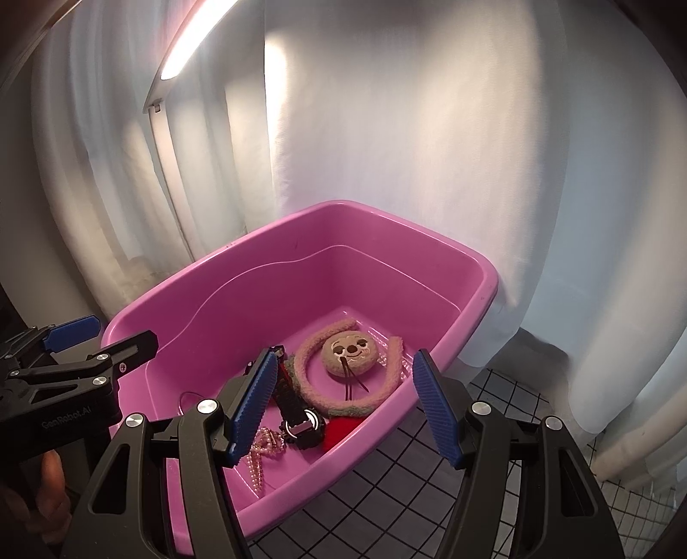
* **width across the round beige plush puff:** 0.076 m.
